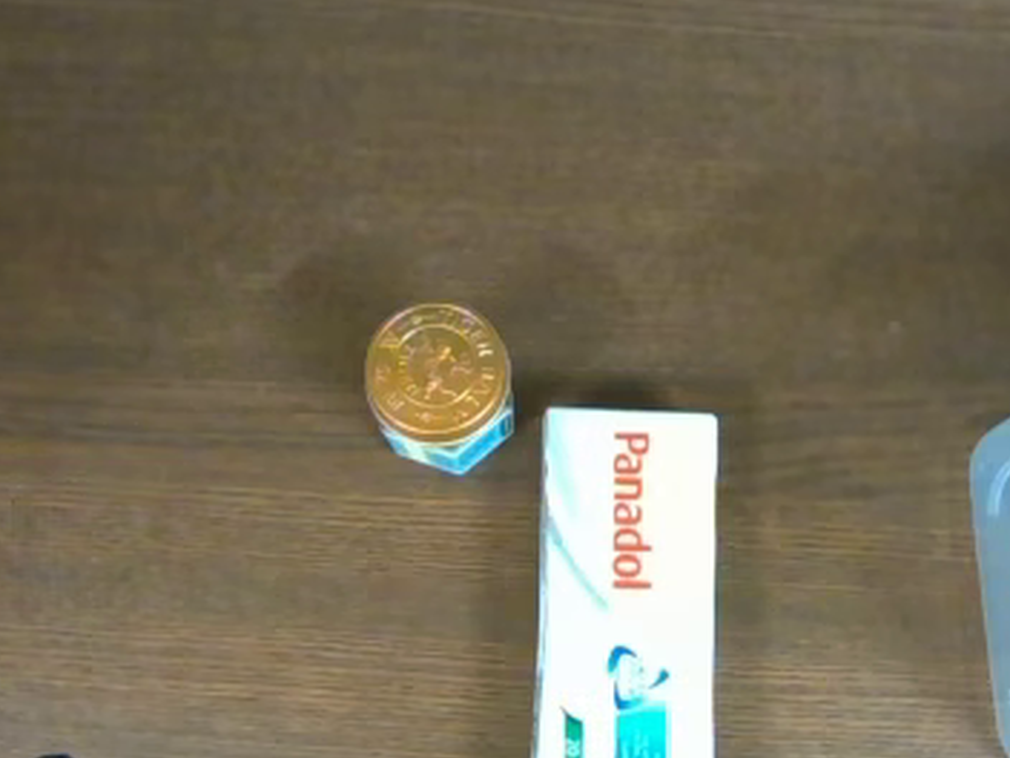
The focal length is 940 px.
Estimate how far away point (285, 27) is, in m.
0.34
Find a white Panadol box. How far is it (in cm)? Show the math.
Location: (624, 747)
Endpoints: (540, 623), (712, 628)
Span in the image = sqrt((712 - 540)^2 + (628 - 623)^2) = 172 px
Physical span: about 4.8 cm
Depth = focal length * physical span / span in the image = 940 * 4.8 / 172 = 26.2 cm
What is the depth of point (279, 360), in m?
0.31
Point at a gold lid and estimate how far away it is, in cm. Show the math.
Location: (440, 371)
Endpoints: (365, 374), (509, 374)
Span in the image = 509 - 365 = 144 px
Physical span: about 3.9 cm
Depth = focal length * physical span / span in the image = 940 * 3.9 / 144 = 25.5 cm
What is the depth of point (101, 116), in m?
0.33
